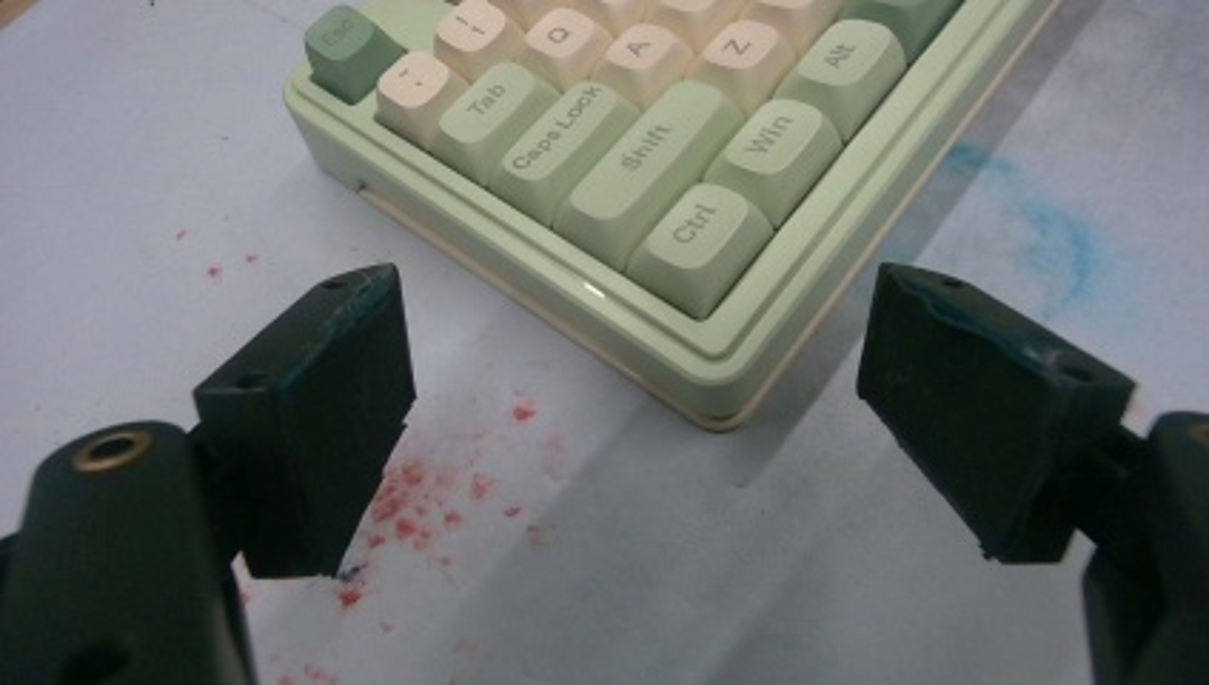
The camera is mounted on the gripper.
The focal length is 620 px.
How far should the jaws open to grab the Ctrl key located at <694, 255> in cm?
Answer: approx. 2.2cm
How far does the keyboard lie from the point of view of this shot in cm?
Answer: approx. 11.7cm
